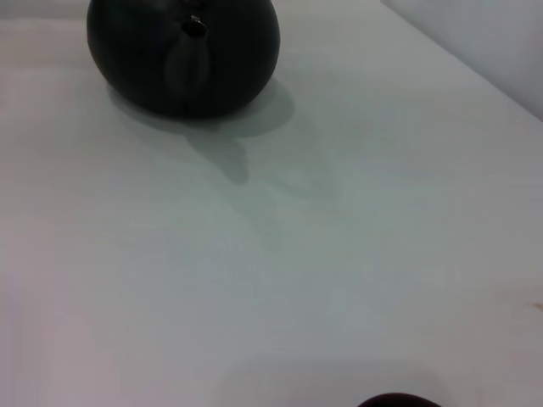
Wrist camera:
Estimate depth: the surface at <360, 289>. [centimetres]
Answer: About 25.5 cm from the camera.
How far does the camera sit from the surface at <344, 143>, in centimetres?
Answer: Roughly 36.3 cm.
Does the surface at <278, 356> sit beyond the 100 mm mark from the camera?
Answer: yep
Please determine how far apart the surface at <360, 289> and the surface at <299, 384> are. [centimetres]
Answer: They're about 6.5 cm apart.
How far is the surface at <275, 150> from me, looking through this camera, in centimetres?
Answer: Approximately 34.1 cm.
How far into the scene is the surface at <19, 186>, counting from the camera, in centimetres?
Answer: Roughly 27.4 cm.
